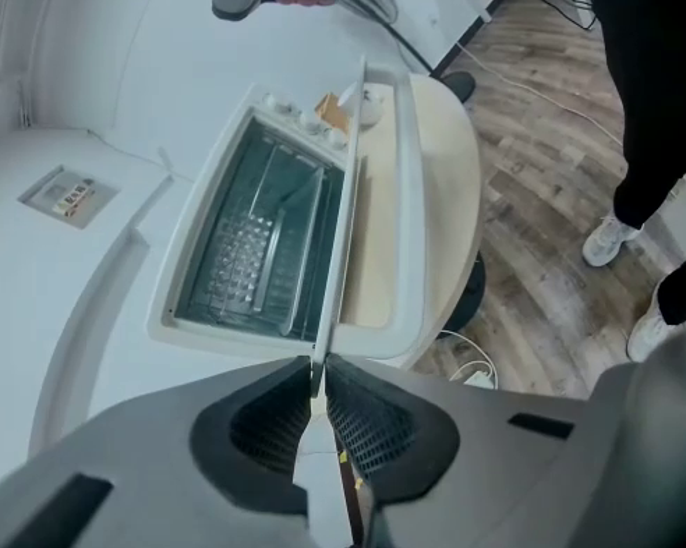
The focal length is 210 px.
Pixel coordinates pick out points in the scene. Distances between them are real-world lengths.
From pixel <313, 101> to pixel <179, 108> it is 940 mm.
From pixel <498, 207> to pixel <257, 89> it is 1061 mm.
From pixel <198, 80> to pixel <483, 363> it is 2178 mm.
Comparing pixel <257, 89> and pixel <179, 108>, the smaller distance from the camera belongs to pixel <257, 89>.
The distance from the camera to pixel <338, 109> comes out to 537 mm.
